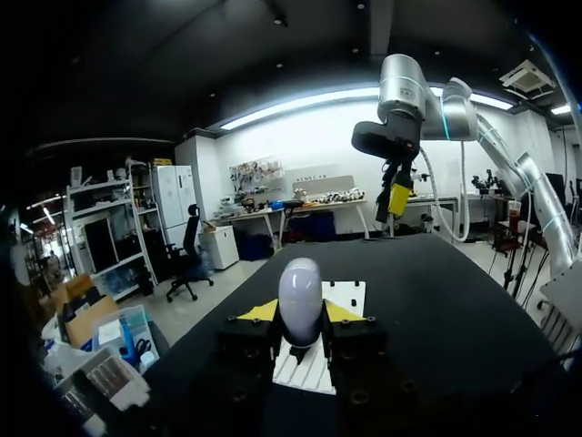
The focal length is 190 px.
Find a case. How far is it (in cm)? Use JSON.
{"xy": [300, 301], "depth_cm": 8.7}
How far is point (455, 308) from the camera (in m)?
0.266
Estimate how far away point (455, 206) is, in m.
1.922
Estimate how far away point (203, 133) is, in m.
3.248
